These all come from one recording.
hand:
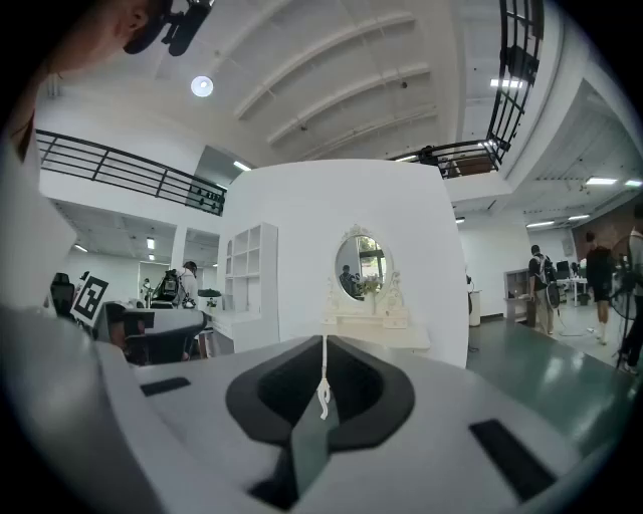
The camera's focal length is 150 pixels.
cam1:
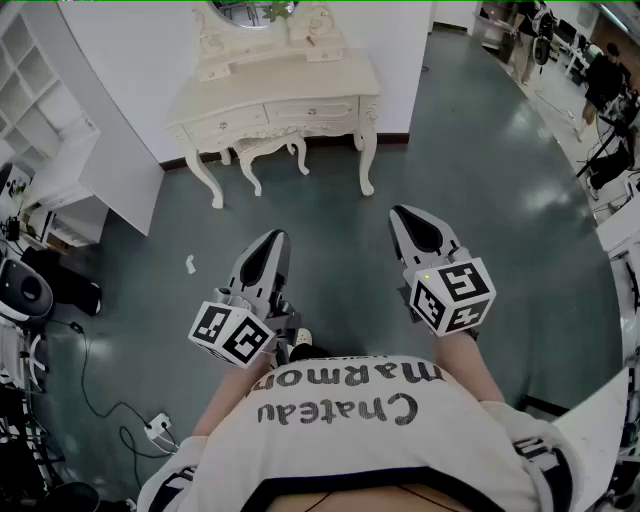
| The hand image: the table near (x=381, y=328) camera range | 3 ft |
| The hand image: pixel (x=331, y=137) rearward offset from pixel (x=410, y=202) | 11 ft |
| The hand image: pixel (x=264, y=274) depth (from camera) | 6 ft |
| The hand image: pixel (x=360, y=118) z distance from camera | 12 ft |
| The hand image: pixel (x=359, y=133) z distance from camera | 14 ft |
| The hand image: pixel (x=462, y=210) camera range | 7 ft |
